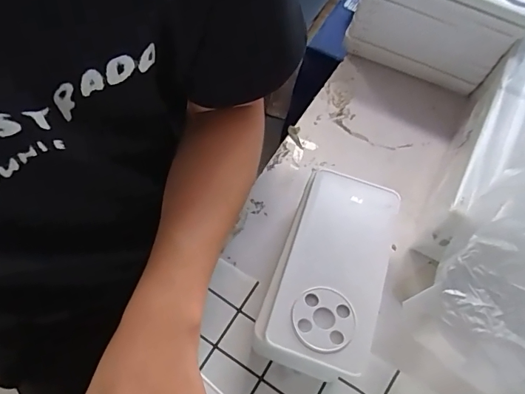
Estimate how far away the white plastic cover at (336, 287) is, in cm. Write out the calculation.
Endpoints: (365, 182), (302, 373)
Physical size ≈ 16.6 cm
Size in the image = √((365 - 302)² + (373 - 182)²) = 201 px
Focal length ≈ 420 px
Distance from the camera = focal length · physical size / size in the image = 420 · 16.6 / 201 = 34.7 cm
